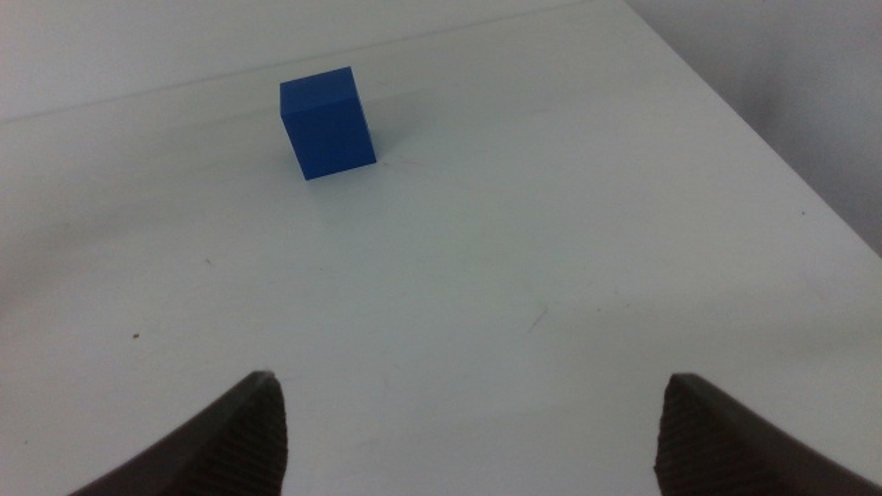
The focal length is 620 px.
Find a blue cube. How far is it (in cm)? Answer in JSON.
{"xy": [327, 121], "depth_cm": 41.1}
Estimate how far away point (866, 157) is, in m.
0.50
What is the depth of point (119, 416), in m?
0.30
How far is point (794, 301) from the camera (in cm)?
27.8
